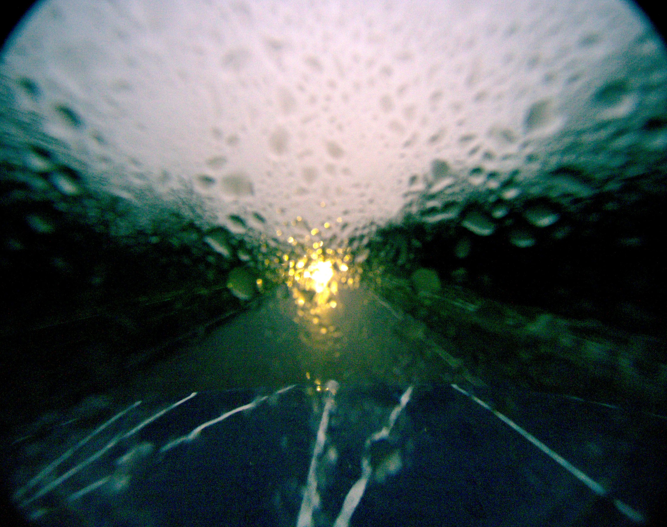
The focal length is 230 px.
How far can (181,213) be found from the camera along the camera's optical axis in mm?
22742

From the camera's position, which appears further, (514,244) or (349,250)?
(349,250)

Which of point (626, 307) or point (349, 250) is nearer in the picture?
point (626, 307)

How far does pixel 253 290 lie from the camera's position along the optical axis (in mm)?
13351

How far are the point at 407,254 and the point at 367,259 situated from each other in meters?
21.4

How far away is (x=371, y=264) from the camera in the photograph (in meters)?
44.3

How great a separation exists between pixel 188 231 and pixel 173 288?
332 inches

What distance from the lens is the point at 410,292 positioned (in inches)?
495

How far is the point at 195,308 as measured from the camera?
7312 mm

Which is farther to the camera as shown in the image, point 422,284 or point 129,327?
point 422,284

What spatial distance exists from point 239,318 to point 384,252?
3037 cm

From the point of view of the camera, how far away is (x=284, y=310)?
8.35 meters

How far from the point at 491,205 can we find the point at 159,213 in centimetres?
3085

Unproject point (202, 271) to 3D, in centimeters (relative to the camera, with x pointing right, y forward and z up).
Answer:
(-1294, 2299, -57)

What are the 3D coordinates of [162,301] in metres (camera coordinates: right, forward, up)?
(-6.06, 8.22, -1.25)

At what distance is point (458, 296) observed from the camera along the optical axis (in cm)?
1155

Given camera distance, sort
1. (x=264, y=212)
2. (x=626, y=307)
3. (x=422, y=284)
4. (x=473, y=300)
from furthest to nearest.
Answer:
(x=264, y=212)
(x=422, y=284)
(x=473, y=300)
(x=626, y=307)

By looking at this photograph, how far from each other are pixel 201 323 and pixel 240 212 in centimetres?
3562

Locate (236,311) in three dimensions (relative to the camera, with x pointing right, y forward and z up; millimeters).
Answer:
(-3665, 8703, -1678)

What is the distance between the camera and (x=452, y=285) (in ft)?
52.8

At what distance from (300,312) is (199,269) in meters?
22.0

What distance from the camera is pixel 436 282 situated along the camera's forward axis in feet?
59.7

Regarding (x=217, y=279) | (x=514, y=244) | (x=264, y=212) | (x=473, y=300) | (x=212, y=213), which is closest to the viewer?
(x=473, y=300)
